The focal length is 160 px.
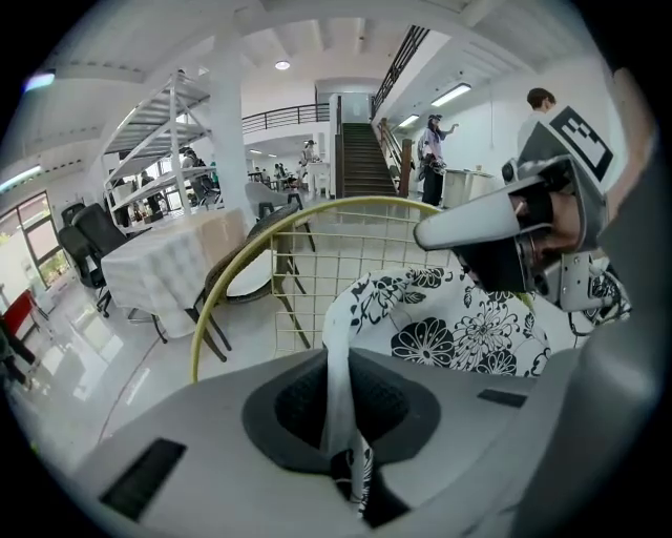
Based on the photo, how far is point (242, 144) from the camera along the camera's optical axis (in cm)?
119.3

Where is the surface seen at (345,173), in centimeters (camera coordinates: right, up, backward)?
(25.3, 224.7, -346.5)

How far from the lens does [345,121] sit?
16.900ft

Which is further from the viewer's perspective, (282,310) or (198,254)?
(282,310)

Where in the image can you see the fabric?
(461,327)

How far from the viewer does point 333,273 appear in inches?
52.14

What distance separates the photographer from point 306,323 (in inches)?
35.05

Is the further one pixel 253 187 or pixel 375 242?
pixel 375 242

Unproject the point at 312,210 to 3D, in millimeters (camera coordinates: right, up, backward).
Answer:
(-38, 94, -250)

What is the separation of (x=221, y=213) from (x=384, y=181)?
3575mm

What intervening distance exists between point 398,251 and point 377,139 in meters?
4.962

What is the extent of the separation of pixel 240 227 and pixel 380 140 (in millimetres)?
5324

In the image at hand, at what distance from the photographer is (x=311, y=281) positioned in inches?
48.70

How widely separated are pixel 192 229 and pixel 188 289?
0.740 ft

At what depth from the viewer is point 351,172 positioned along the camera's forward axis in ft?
11.400

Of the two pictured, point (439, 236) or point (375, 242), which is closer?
point (439, 236)

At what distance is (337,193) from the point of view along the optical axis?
9.795 ft

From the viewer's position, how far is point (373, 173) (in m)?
3.428
